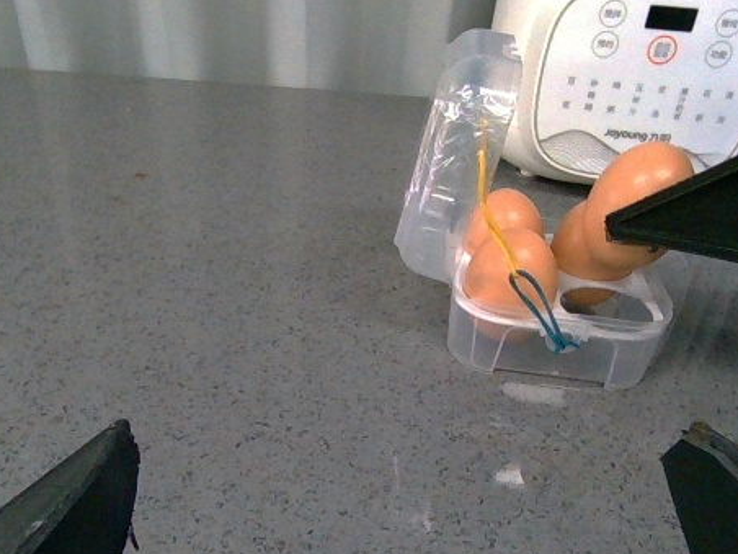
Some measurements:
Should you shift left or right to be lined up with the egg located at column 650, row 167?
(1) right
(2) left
(1) right
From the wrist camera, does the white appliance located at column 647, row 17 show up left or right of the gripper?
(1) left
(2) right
(2) right
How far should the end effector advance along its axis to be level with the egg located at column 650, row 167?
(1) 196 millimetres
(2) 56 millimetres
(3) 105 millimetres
(1) 196 millimetres
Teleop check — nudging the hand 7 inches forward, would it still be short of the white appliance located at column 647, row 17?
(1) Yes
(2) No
(1) Yes
